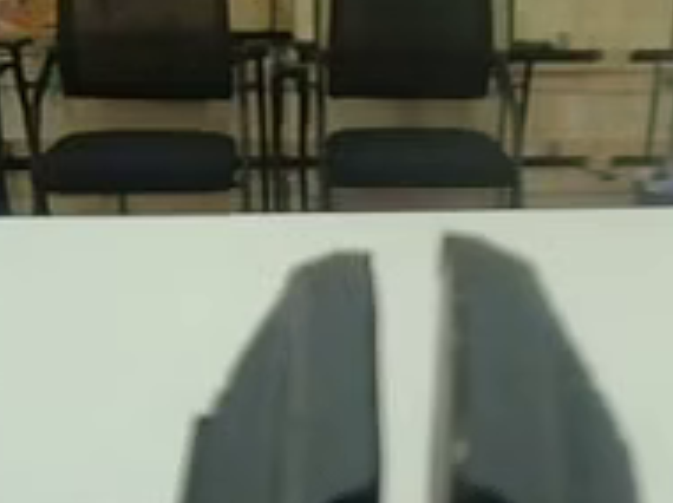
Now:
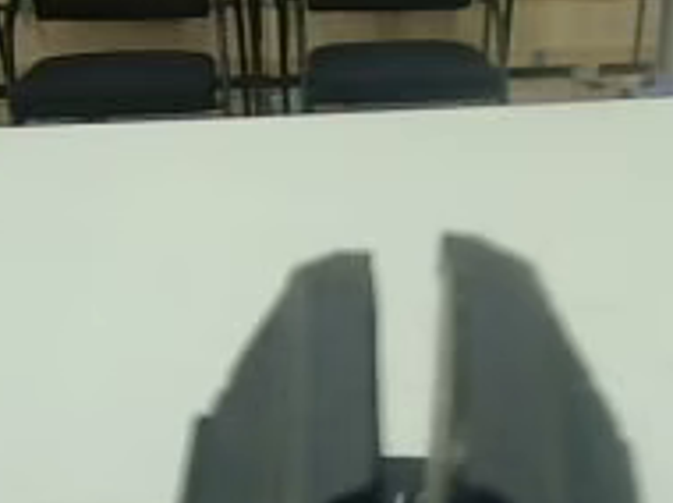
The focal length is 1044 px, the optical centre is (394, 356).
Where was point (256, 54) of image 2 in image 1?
[276, 137]
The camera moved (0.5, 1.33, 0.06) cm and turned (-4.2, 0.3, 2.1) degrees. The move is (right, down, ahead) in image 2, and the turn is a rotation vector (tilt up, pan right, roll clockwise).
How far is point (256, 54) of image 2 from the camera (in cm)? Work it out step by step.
Match in image 1: (276, 137)
Lens distortion: small
With the camera's turn undone = (276, 137) rotated by (4.2, -0.3, -2.1) degrees = (259, 60)
Shift in y = 60 - 54 = 6 px, too small to triangulate
Depth by eye: about 274.2 cm
